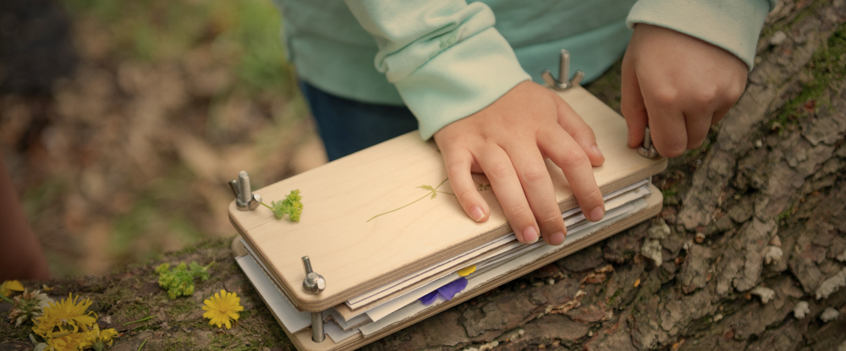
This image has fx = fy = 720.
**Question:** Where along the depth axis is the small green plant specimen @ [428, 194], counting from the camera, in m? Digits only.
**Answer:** 0.523

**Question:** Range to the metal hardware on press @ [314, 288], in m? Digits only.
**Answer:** 0.441

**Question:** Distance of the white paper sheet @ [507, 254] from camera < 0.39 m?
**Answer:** No.

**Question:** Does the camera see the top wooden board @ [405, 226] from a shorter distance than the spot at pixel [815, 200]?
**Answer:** Yes.

